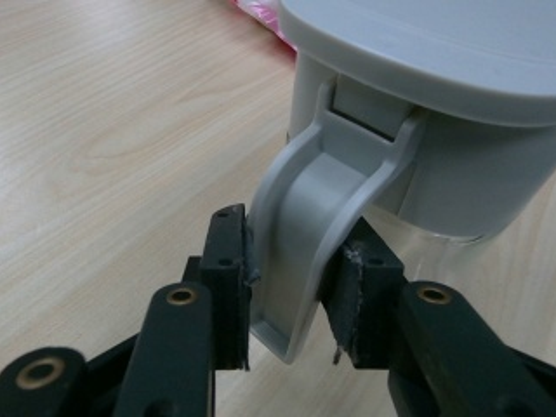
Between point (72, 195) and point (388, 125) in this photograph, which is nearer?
point (388, 125)

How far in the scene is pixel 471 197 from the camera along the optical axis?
0.250ft

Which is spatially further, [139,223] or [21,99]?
[21,99]

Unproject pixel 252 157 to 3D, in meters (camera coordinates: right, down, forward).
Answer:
(-0.015, -0.029, 0.213)

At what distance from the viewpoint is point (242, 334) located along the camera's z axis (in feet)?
0.252

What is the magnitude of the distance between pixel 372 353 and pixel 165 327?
0.142ft

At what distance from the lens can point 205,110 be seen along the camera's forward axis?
0.240 metres

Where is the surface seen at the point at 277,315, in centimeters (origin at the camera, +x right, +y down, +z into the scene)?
(0.0, 2.7, 9.5)

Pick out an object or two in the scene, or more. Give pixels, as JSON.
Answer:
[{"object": "grey handle", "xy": [301, 252]}]

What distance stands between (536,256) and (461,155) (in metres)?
0.140

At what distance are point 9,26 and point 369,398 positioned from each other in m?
0.388

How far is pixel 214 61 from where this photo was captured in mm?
279

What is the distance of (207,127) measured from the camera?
0.230 m

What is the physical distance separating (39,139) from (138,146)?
0.063 m

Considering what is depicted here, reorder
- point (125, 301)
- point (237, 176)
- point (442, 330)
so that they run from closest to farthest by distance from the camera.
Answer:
point (442, 330) < point (125, 301) < point (237, 176)

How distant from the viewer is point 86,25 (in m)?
0.313

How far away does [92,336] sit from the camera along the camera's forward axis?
0.146 metres

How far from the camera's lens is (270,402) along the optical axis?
13.4cm
